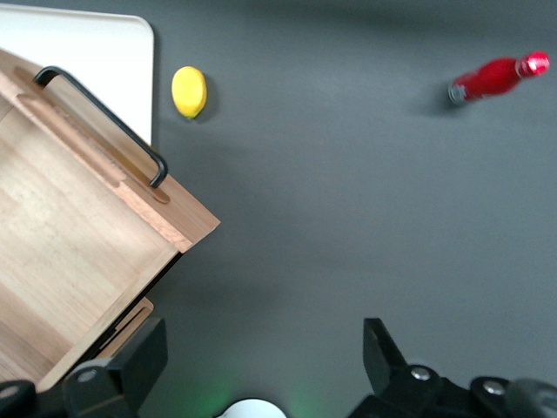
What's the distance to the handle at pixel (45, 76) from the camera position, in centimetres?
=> About 30.7 cm from the camera.
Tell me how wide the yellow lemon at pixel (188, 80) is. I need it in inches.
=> About 2.2 in, judging by the image.
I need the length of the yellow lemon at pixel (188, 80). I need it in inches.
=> 3.3 in, roughly.
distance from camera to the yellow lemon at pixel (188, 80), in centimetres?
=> 55.9 cm.
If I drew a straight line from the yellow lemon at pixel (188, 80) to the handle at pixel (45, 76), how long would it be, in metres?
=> Somewhere around 0.276 m.
